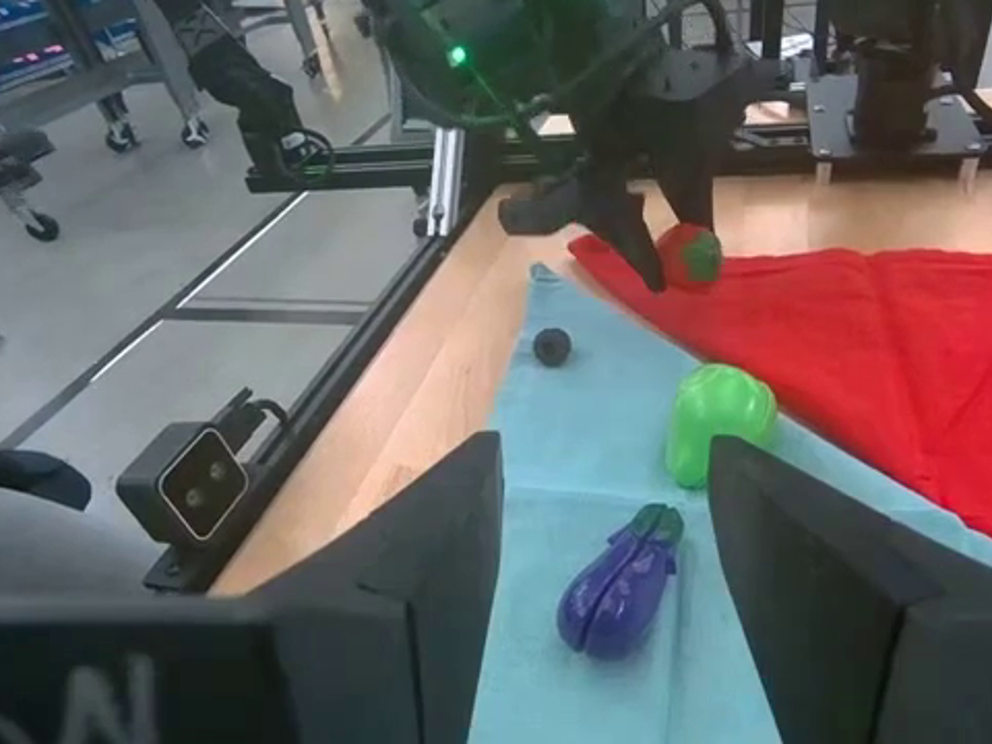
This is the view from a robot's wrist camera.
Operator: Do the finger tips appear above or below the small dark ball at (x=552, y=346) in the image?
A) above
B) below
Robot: B)
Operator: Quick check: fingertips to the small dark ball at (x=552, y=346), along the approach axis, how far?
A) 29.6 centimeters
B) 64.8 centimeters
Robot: A)
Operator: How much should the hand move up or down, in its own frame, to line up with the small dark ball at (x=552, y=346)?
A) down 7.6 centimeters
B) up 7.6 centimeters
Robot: A)
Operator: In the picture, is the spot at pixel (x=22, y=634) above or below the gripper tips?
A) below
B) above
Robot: A)
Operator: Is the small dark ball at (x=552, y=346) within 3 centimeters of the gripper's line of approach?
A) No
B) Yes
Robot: A)
